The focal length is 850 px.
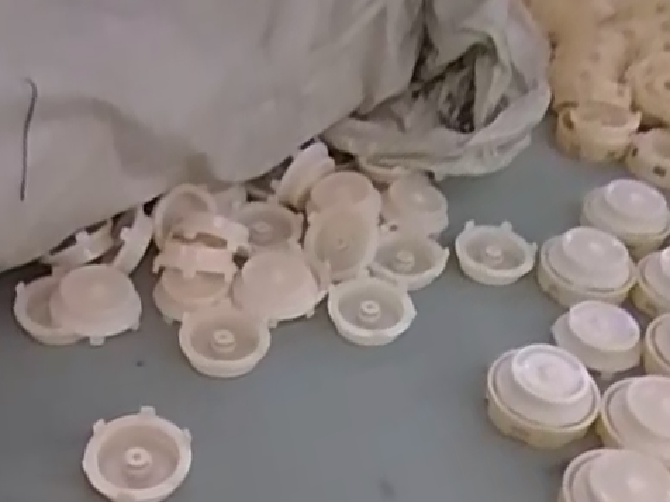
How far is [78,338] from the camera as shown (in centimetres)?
50.4

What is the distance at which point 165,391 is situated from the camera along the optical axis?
1.618 feet

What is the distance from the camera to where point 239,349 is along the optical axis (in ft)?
1.68

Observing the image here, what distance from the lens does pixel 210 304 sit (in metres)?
0.53

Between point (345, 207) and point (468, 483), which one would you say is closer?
point (468, 483)

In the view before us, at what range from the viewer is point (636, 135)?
73.6 centimetres

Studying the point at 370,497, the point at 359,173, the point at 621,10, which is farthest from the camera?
the point at 621,10

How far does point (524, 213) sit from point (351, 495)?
0.33 meters

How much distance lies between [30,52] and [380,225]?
27.2cm

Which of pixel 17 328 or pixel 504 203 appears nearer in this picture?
pixel 17 328

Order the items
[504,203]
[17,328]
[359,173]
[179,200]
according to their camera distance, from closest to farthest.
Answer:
1. [17,328]
2. [179,200]
3. [359,173]
4. [504,203]

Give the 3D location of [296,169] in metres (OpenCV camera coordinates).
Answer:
(-0.028, -0.059, 0.621)

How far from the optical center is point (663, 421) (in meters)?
0.48

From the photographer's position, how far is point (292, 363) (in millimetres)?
516

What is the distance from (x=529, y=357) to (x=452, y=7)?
0.881ft

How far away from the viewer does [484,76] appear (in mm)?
622

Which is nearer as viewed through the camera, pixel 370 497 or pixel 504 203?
pixel 370 497

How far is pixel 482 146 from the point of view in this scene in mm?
617

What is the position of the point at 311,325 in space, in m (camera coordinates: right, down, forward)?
(-0.015, 0.047, 0.540)

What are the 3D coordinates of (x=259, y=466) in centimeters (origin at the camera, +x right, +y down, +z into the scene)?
(-4.1, 11.7, 45.7)

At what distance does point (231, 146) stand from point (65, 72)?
0.12m

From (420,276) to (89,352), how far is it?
0.23 m

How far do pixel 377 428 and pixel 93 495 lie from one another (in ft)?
0.53
